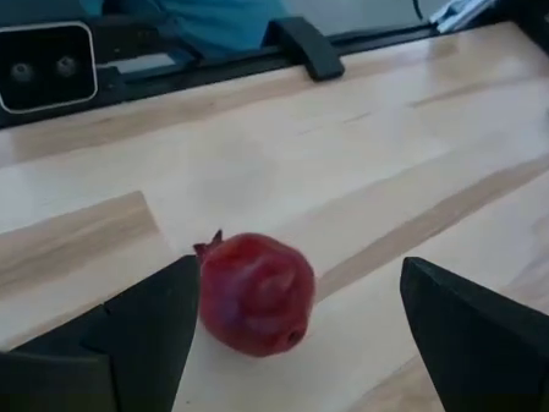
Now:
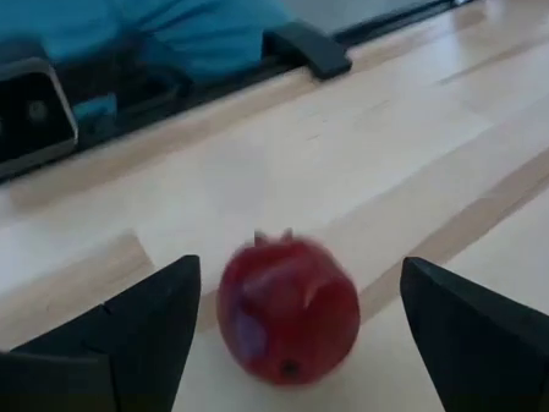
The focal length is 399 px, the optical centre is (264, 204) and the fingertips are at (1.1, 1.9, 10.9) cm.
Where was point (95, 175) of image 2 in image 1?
[107, 132]
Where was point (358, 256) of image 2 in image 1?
[320, 247]
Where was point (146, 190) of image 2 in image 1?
[151, 154]
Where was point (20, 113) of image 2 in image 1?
[50, 65]
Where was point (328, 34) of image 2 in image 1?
[325, 37]
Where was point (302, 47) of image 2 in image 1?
[303, 45]
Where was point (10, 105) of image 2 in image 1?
[43, 57]
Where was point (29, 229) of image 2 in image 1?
[41, 172]
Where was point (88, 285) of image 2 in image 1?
[96, 233]
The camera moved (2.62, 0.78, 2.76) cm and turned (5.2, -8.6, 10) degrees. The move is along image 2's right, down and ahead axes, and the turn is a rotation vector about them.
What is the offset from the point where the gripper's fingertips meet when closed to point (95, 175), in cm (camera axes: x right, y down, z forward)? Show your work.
Same point in image 1: (107, 132)
Lens distortion: small
Corrected for the turn = (107, 132) rotated by (-5.2, 8.6, -10) degrees = (167, 193)
Disparity in x = 167 - 95 = 72 px
Pixels from centre = 167 - 264 = -97 px
Depth = (focal length × move right - pixels from centre × move ahead) / disparity = (399 × 2.62 - (-97) × 2.76) / 72 = (1045.38 - (-267.72)) / 72 = 1313.1 / 72 = 18.2 cm
Right of the camera = (x - centre x) × depth / focal length = (95 - 264) × 18.2 / 399 = -7.7 cm
Down from the camera = (y - centre y) × depth / focal length = (175 - 204) × 18.2 / 399 = -1.3 cm
Offset = (right, down, depth) - fingertips = (-7.7, -1.3, 18.2) - (1.1, 1.9, 10.9) = (-8.8, -3.2, 7.3) cm
Between the fingers? no
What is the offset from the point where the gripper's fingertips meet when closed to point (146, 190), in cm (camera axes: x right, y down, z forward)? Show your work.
Same point in image 1: (151, 154)
Lens distortion: small
Corrected for the turn = (151, 154) rotated by (-5.2, 8.6, -10) degrees = (210, 206)
Disparity in x = 210 - 146 = 64 px
Pixels from centre = 210 - 264 = -54 px
Depth = (focal length × move right - pixels from centre × move ahead) / disparity = (399 × 2.62 - (-54) × 2.76) / 64 = (1045.38 - (-149.04)) / 64 = 1194.42 / 64 = 18.7 cm
Right of the camera = (x - centre x) × depth / focal length = (146 - 264) × 18.7 / 399 = -5.5 cm
Down from the camera = (y - centre y) × depth / focal length = (190 - 204) × 18.7 / 399 = -0.7 cm
Offset = (right, down, depth) - fingertips = (-5.5, -0.7, 18.7) - (1.1, 1.9, 10.9) = (-6.6, -2.6, 7.8) cm
Between the fingers? no
